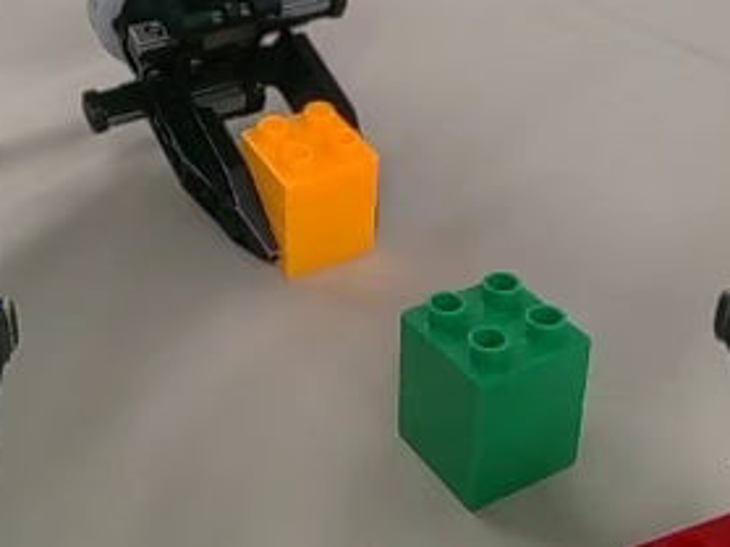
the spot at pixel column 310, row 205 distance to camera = 30.4 cm
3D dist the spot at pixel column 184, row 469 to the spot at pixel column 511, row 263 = 12.5 cm
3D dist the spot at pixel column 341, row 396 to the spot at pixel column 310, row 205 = 6.1 cm
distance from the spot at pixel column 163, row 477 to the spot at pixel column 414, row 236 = 12.5 cm
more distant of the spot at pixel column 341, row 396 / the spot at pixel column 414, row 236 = the spot at pixel column 414, row 236
